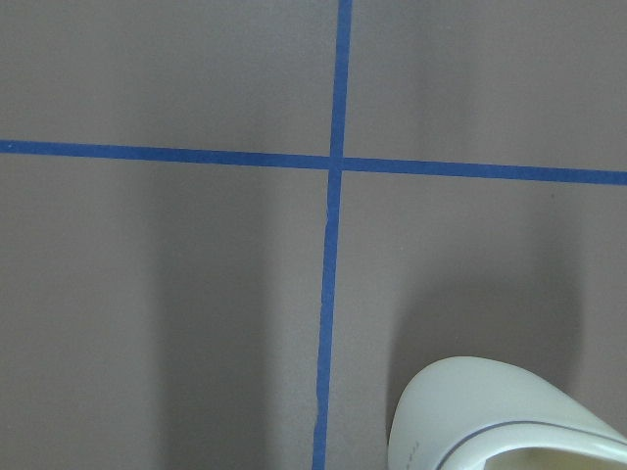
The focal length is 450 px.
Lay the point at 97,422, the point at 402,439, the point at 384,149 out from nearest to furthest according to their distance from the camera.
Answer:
the point at 402,439
the point at 384,149
the point at 97,422

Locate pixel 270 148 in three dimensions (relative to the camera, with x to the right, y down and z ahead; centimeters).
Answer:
(-3.3, -6.5, 34.4)

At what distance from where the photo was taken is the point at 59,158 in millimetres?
352

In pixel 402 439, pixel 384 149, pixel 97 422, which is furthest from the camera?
pixel 97 422

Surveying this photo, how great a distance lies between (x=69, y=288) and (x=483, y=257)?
32.5cm

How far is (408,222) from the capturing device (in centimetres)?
34.4

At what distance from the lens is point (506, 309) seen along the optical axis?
1.131ft

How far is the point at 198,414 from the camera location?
0.361 metres

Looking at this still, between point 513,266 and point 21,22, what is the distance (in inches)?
16.60

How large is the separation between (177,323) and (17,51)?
0.245 m

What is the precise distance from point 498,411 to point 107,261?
29.4 cm

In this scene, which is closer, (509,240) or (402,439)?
(402,439)

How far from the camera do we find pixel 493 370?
0.985ft

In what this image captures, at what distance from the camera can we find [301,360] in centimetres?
35.5

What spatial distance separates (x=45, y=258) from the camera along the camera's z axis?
1.175ft

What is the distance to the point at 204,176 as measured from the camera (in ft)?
1.141

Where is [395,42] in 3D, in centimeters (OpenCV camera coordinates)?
(6.0, -14.1, 33.4)

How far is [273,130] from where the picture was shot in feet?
1.125

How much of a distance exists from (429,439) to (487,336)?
0.124 m

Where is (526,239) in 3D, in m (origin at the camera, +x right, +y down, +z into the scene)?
(0.160, 0.005, 0.340)

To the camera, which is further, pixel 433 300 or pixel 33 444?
pixel 33 444

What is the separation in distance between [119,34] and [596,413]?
468mm
